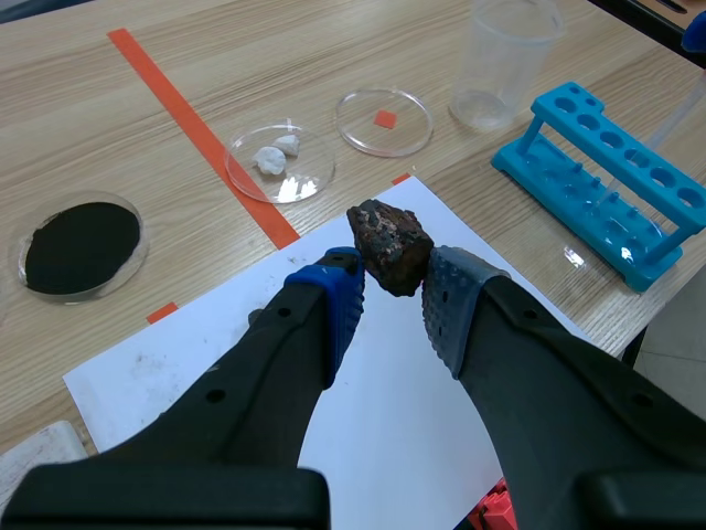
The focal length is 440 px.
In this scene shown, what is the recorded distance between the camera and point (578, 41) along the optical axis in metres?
0.53

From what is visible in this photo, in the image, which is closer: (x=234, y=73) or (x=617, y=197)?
(x=617, y=197)

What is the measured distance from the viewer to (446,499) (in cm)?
25.0

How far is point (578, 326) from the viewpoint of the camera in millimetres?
319

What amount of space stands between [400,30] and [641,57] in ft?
0.97

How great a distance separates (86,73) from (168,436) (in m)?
0.46

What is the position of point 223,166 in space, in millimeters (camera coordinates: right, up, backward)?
(-112, 90, -364)

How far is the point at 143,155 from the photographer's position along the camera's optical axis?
36.3 cm

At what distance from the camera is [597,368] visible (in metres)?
0.08

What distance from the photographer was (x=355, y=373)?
0.930ft

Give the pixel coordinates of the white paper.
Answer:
(221, 349)

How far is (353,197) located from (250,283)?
113 mm

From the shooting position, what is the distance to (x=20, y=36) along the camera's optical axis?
1.402 ft

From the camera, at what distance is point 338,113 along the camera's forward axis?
0.41m

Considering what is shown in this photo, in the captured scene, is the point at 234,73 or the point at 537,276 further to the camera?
the point at 234,73

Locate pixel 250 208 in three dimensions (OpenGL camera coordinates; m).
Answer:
(-0.084, 0.052, -0.345)

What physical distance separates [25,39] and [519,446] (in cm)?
56.0

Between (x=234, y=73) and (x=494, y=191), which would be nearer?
(x=494, y=191)
